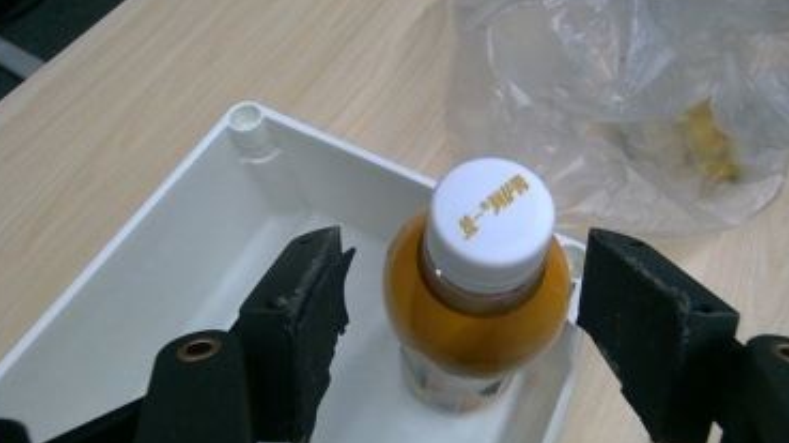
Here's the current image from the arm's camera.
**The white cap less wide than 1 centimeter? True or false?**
false

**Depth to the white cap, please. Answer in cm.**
10.5

